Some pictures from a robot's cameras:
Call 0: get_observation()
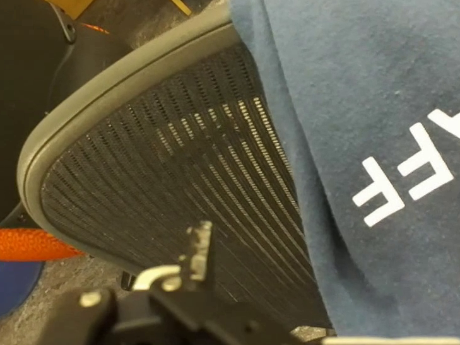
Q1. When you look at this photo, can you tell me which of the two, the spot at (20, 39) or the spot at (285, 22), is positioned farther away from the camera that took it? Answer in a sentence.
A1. Given the spot at (20, 39) and the spot at (285, 22), the farther one from the lens is the spot at (20, 39).

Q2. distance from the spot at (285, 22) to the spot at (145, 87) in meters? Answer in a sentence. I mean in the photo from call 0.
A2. As the crow flies, the spot at (285, 22) to the spot at (145, 87) is 0.112 m.

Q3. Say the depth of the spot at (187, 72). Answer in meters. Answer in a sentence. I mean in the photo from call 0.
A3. Seen from the camera, the spot at (187, 72) lies at a depth of 0.270 m.

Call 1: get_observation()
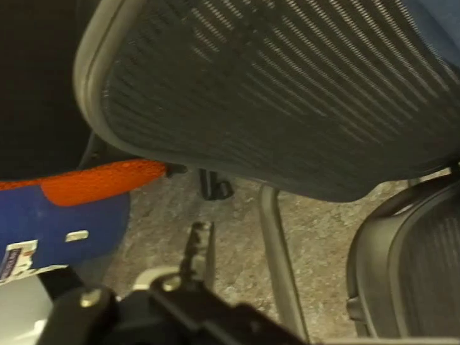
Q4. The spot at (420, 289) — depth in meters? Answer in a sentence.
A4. The camera depth at the spot at (420, 289) is 0.666 m.

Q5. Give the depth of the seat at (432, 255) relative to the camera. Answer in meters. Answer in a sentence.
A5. The seat at (432, 255) sits 0.674 m from the camera.

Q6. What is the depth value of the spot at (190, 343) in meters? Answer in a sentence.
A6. Looking through the camera, the spot at (190, 343) is about 0.101 m away.

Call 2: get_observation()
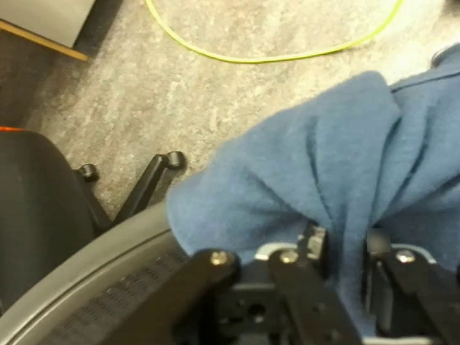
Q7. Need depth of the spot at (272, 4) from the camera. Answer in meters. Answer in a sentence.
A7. The camera is separated from the spot at (272, 4) by 1.271 m.

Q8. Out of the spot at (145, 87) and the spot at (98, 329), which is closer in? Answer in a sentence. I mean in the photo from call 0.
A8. Between the spot at (98, 329) and the spot at (145, 87), the nearer to the camera turns out to be the spot at (98, 329).

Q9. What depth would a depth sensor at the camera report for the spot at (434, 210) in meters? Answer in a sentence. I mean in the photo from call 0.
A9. The camera sees the spot at (434, 210) at a depth of 0.181 m.

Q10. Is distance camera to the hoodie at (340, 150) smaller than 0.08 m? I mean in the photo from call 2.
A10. No.

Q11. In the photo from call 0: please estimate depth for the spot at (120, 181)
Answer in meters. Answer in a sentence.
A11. Relative to the camera, the spot at (120, 181) sits at a depth of 0.341 m.

